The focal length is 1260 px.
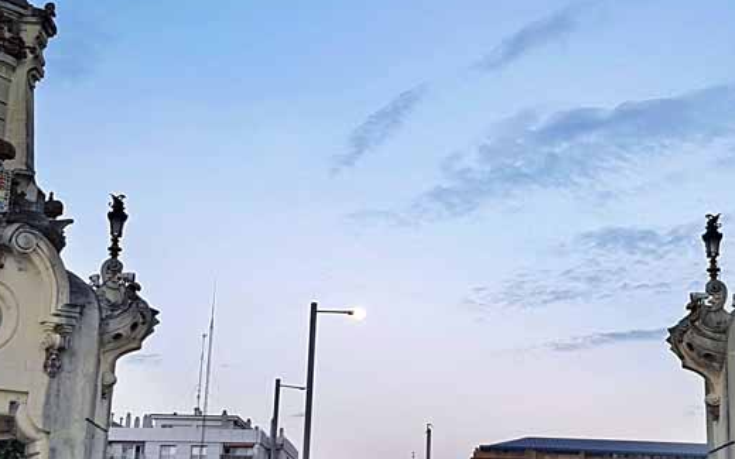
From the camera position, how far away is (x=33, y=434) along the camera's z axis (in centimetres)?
2680

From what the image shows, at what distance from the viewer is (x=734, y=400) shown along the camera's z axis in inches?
1050

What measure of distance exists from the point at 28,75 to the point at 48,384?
8073 mm

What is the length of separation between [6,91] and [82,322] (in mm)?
6327

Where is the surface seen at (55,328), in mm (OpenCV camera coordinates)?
(-6649, 2119, 27170)

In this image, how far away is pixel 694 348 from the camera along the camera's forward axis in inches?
1110

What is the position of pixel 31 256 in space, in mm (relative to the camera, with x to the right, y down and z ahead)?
(-7211, 584, 27413)

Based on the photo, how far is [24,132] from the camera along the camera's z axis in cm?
3014

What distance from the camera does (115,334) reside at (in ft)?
93.9

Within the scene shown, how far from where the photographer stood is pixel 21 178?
28802 mm

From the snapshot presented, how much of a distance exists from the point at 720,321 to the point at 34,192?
15.6 metres

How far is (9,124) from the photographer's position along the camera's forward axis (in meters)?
30.0

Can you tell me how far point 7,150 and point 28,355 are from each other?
16.0 feet

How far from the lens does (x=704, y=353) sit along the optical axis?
2802 centimetres

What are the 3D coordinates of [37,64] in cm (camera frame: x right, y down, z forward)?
(-801, -401, 3110)

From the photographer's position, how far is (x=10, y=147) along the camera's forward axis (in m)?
28.9
